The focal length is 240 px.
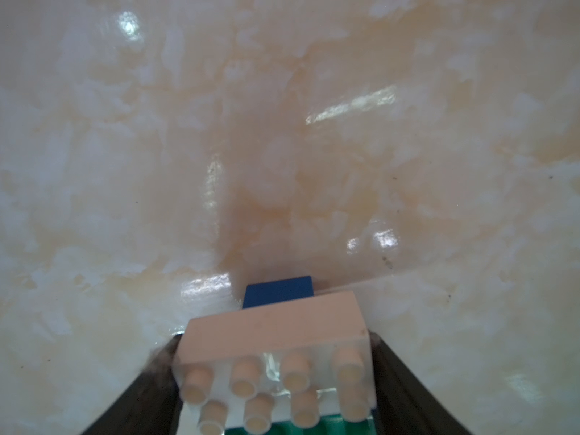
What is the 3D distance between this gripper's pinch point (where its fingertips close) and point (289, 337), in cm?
2.2

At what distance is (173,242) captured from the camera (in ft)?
0.36

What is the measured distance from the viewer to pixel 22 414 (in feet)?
0.47

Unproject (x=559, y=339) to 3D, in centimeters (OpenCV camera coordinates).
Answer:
(13.5, 5.7, 13.6)

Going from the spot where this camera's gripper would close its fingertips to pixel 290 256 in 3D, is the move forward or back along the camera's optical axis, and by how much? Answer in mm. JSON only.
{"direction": "forward", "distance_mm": 19}

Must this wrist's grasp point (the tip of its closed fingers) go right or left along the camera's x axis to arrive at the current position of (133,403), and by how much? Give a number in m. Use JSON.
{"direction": "left", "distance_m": 0.035}

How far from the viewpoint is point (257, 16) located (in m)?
0.09

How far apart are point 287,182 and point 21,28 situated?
11.4 cm

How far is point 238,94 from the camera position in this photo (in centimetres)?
9.2

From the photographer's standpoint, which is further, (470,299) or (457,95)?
(470,299)

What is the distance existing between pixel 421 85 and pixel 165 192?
0.11 meters

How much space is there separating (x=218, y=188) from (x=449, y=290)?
11.7cm

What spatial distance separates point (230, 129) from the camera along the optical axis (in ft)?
0.32

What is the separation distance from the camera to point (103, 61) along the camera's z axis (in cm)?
8.6

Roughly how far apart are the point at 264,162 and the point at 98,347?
0.439 ft

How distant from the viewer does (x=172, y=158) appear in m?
0.10

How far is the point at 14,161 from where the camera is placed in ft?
0.31

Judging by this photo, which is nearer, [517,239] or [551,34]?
[551,34]

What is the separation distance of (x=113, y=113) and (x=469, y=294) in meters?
0.18

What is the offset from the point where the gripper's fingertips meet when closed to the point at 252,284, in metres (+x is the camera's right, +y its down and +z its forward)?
(-0.011, -0.019, 0.023)

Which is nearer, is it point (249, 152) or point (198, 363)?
point (198, 363)

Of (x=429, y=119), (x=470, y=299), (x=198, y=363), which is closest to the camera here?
(x=198, y=363)

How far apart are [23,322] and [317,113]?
0.18 m

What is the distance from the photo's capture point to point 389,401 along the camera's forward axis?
0.08 meters

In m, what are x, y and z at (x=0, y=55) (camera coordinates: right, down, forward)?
(-0.112, -0.058, 0.083)

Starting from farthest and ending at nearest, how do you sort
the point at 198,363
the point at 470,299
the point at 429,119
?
the point at 470,299
the point at 429,119
the point at 198,363

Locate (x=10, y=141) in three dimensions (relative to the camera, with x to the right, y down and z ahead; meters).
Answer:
(-0.119, -0.030, 0.093)
